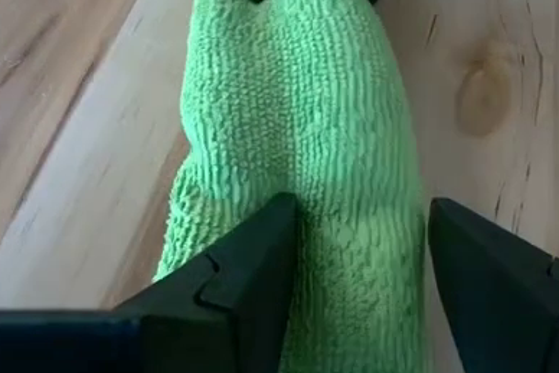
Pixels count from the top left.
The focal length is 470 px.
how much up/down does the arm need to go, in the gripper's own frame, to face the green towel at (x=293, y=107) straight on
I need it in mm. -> 23 up
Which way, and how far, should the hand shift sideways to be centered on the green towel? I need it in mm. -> 19 to the left
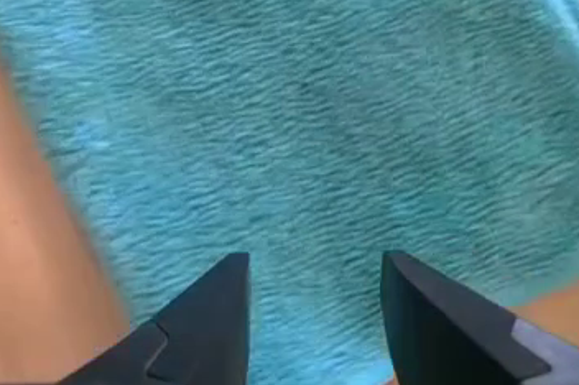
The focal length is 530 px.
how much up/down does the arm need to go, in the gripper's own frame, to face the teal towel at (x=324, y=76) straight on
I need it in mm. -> 31 up
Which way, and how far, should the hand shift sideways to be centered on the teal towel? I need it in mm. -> 7 to the right
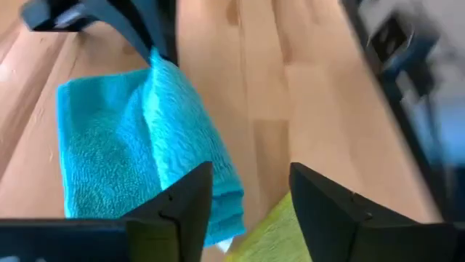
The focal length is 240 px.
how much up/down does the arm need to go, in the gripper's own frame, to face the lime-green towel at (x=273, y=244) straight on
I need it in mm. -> 73 down
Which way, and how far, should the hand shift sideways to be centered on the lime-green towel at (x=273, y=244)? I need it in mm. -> 17 to the right
